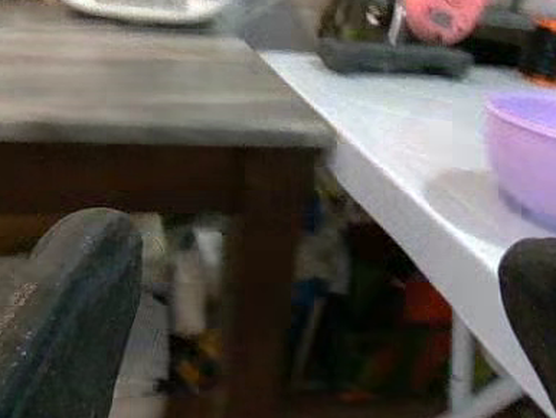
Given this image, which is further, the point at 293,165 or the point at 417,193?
the point at 293,165

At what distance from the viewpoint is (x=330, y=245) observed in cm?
84.8

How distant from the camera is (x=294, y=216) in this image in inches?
19.31

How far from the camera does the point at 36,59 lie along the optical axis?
0.55m

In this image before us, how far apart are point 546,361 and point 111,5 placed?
0.72m

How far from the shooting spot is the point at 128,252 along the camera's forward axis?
3.70 inches

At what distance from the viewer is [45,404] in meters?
0.07

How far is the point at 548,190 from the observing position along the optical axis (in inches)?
12.58

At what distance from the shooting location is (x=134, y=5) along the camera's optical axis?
723 mm

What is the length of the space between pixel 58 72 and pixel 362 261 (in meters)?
0.53

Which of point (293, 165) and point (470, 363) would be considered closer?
point (293, 165)

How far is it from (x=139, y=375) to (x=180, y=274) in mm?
184

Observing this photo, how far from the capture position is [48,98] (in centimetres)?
45.1

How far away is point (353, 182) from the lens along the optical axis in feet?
1.52

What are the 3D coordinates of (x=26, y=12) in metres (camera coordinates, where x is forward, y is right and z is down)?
(0.741, -0.313, -0.245)

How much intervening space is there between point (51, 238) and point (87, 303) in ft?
0.06

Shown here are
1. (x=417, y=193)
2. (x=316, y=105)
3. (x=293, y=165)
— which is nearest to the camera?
(x=417, y=193)

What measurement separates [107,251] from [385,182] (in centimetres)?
34.9

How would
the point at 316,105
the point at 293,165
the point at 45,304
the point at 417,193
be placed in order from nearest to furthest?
the point at 45,304 → the point at 417,193 → the point at 293,165 → the point at 316,105

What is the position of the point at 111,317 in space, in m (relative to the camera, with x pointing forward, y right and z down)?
(0.086, -0.024, 0.016)

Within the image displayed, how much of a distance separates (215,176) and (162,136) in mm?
52

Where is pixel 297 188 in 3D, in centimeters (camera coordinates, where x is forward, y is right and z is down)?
(47.4, 1.6, -1.7)
